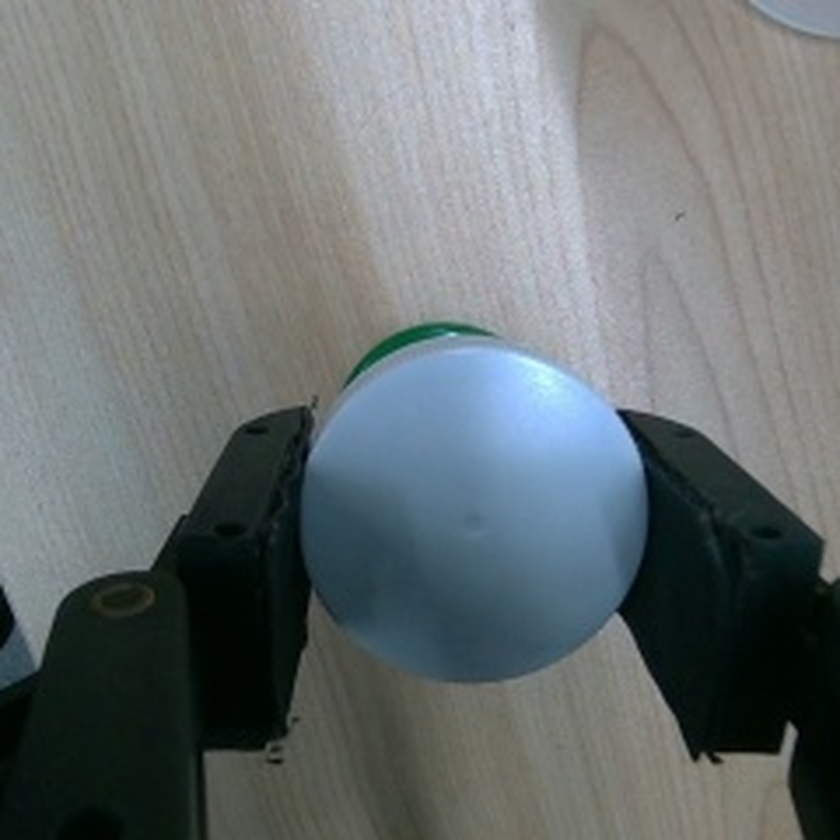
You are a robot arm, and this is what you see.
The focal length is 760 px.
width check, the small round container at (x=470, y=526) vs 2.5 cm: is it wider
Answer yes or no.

yes

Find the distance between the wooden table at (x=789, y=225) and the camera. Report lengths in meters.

0.132

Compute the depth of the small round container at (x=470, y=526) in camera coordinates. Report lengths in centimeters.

8.4

